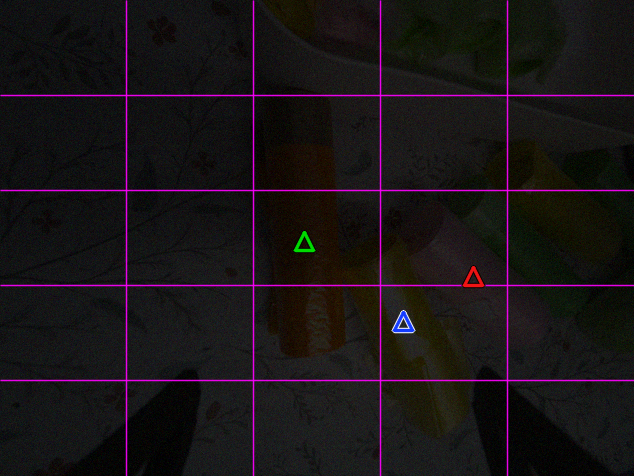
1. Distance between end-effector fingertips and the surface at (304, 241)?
Roughly 8.2 cm.
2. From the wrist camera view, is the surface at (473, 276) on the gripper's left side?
No.
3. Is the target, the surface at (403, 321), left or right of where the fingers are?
Right.
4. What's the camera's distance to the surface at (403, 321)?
Roughly 17.8 cm.
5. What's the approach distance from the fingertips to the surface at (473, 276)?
Roughly 9.8 cm.
